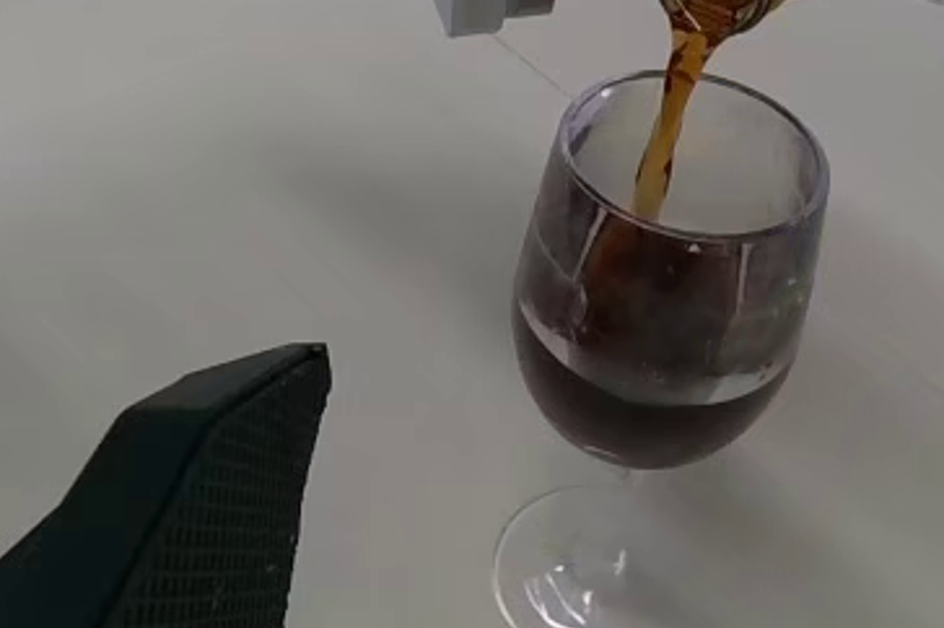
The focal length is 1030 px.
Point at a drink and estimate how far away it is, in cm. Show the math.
Pixel: (660, 426)
Edges: (526, 376), (748, 426)
Size in pixels = sqrt((748 - 526)^2 + (426 - 376)^2) = 228 px
True size: about 5.4 cm
Depth = focal length * true size / size in pixels = 1030 * 5.4 / 228 = 24.4 cm
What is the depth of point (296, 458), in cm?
9.4
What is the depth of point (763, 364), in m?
0.230
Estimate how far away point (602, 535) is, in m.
0.347
